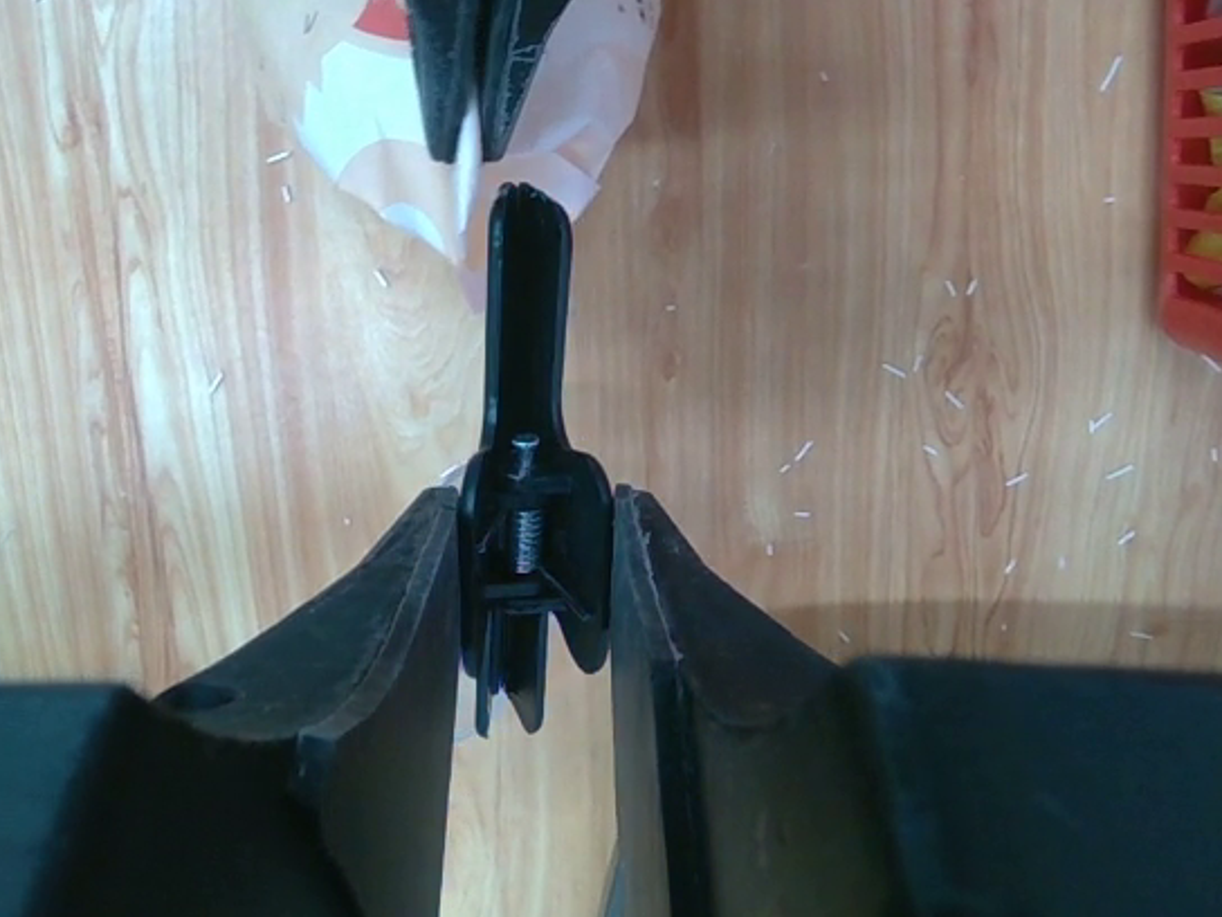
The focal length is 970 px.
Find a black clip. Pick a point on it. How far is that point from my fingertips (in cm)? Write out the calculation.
Where the fingertips would meet: pixel (490, 516), depth ≈ 14.9 cm
Black clip: pixel (535, 493), depth ≈ 14.4 cm
Forward = object depth - fingertip depth = 14.4 - 14.9 = -0.5 cm
Right of the fingertips ≈ 0.7 cm
Down from the fingertips ≈ -0.4 cm
Straight-line distance = sqrt(forward^2 + right^2 + down^2) = sqrt((-0.5)^2 + 0.7^2 + (-0.4)^2) = 0.9 cm
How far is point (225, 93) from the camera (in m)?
0.325
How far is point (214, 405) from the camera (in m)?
0.346
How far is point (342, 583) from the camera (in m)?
0.104
